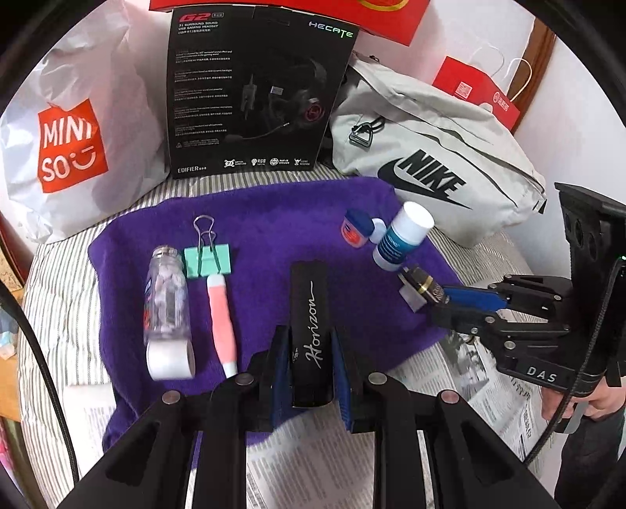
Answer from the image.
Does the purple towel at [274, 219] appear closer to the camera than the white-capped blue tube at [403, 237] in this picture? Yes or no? No
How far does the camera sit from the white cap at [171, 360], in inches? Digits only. 5.2
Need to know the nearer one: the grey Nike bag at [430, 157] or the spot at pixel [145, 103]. spot at pixel [145, 103]
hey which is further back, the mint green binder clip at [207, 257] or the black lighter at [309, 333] mint green binder clip
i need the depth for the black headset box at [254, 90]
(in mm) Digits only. 211
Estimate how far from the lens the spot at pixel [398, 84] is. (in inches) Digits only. 8.5
